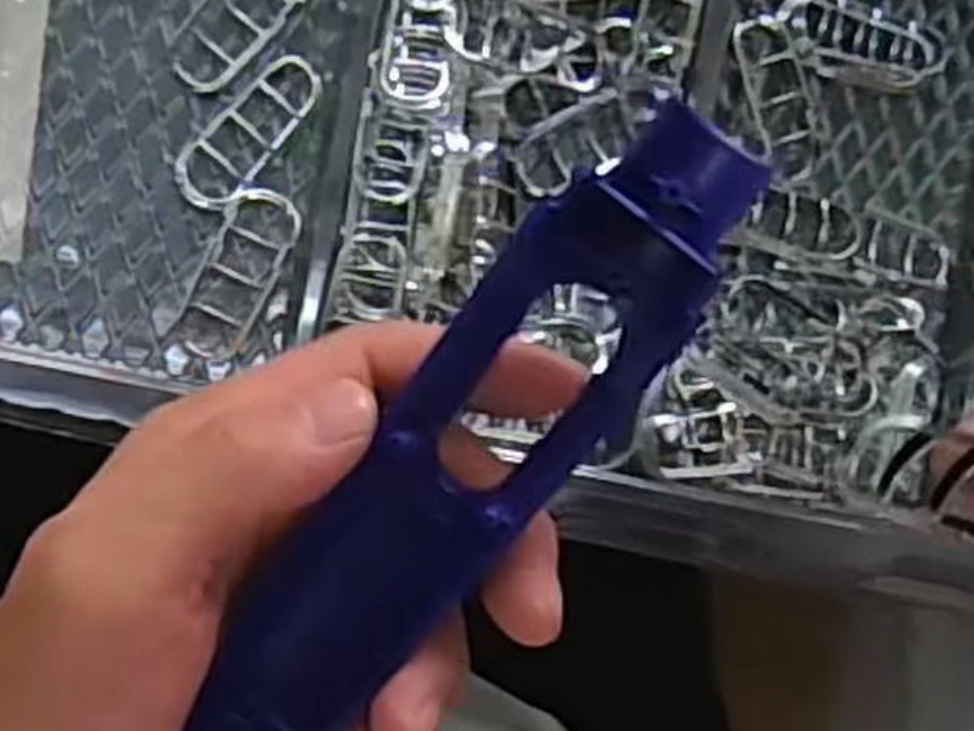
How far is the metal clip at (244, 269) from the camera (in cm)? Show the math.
Opposite edges: (284, 196), (208, 370)
Real size: about 5.6 cm
Size in the image = sqrt((284 - 208)^2 + (370 - 196)^2) = 190 px
Focal length: about 1160 px
Depth = focal length * real size / size in the image = 1160 * 5.6 / 190 = 34.2 cm
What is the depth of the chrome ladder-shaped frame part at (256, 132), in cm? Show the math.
Opposite edges: (185, 201), (314, 71)
Real size: about 5.4 cm
Size in the image = sqrt((314 - 185)^2 + (201 - 71)^2) = 183 px
Depth = focal length * real size / size in the image = 1160 * 5.4 / 183 = 34.2 cm
